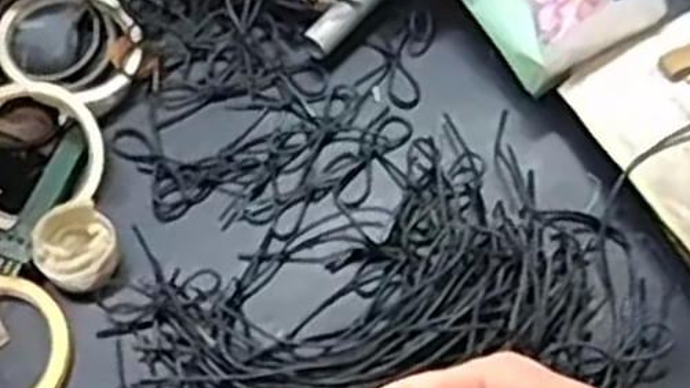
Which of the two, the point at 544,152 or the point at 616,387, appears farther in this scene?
the point at 544,152

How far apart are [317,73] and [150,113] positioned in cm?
11.3

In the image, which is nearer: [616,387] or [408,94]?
[616,387]

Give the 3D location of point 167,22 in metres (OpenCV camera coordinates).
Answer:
(-0.120, -0.116, 0.740)

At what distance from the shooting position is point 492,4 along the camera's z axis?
697 mm

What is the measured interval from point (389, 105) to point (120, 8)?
191 mm

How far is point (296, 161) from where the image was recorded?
69.7 cm

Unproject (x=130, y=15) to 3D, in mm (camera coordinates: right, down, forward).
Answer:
(-144, -120, 731)

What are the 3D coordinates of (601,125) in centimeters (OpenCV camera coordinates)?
(15.4, -4.1, 66.9)

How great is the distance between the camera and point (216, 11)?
735mm

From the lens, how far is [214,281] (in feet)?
2.13

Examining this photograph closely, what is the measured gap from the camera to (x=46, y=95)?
68.4 centimetres

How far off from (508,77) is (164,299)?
26.4 cm

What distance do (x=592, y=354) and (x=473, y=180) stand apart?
0.415 feet

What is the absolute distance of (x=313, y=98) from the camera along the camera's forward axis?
28.28 inches

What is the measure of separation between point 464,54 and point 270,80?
0.425 feet

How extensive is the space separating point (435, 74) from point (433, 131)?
0.05m

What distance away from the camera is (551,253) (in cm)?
65.4

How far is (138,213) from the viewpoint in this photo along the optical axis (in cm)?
68.4

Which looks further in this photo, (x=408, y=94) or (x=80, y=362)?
(x=408, y=94)

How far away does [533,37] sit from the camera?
2.235 ft
